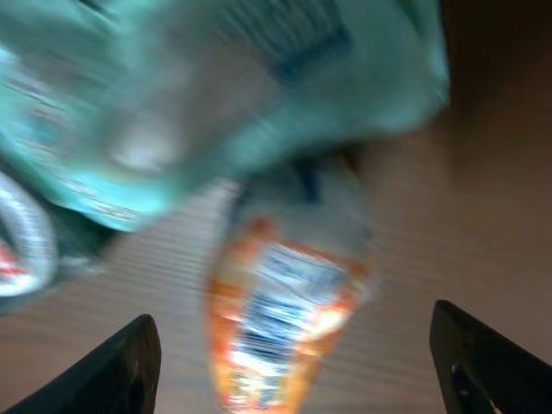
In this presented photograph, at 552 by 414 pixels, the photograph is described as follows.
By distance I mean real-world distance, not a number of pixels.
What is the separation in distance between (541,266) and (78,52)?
169 millimetres

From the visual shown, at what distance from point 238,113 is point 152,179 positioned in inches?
1.12

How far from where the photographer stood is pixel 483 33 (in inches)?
4.02

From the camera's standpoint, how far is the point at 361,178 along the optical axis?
0.127m

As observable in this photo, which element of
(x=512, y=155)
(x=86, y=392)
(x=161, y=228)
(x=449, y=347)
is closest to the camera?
(x=86, y=392)

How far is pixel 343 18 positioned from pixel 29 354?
210 millimetres

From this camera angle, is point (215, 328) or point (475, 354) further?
point (215, 328)

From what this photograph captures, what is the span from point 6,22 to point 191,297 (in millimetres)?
112

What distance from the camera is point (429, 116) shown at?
11.5 cm

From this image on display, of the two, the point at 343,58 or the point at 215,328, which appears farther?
the point at 215,328

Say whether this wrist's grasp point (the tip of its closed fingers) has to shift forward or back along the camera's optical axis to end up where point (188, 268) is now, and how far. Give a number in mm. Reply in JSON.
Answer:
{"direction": "forward", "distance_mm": 58}

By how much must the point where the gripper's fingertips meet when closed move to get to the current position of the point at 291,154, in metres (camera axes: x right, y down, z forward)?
(0.002, -0.048, 0.002)

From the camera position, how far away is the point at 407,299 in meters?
0.152

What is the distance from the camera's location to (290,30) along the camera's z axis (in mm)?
74

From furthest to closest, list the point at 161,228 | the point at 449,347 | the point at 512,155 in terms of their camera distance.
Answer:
the point at 161,228 → the point at 512,155 → the point at 449,347

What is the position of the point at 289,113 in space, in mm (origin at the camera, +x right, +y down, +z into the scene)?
(3, -21, 83)

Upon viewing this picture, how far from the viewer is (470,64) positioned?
0.106 meters

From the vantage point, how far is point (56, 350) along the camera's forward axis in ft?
0.605

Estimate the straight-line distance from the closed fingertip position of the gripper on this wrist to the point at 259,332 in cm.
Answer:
0.7

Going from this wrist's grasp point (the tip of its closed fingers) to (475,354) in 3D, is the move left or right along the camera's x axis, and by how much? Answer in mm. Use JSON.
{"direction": "right", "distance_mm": 38}

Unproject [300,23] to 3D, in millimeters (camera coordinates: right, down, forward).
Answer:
(5, -36, 73)

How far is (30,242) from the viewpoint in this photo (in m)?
0.120

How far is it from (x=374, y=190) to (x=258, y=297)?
6.2 centimetres

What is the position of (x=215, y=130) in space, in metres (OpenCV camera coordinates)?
(-0.014, -0.017, 0.085)

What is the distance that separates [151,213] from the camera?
10.5 centimetres

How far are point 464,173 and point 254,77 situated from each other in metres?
0.082

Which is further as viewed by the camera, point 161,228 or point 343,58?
point 161,228
